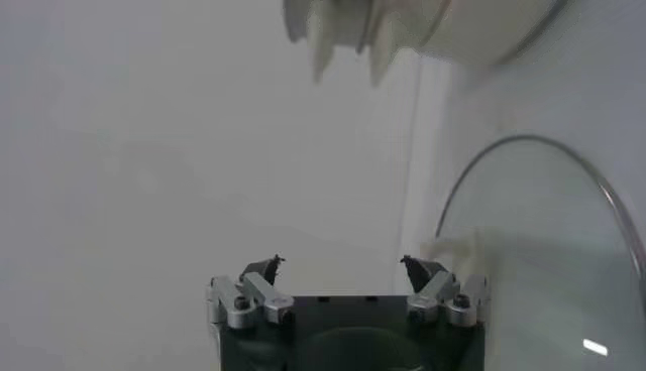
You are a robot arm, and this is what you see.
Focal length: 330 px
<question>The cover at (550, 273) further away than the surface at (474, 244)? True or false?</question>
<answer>false</answer>
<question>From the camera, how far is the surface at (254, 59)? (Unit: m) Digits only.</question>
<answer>0.623</answer>
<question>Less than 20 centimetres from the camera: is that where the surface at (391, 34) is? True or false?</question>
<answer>false</answer>
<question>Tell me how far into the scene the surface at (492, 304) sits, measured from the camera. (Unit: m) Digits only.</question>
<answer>0.304</answer>
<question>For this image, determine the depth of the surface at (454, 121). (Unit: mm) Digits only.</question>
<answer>450</answer>
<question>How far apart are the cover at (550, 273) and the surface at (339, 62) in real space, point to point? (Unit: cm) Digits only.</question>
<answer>51.9</answer>
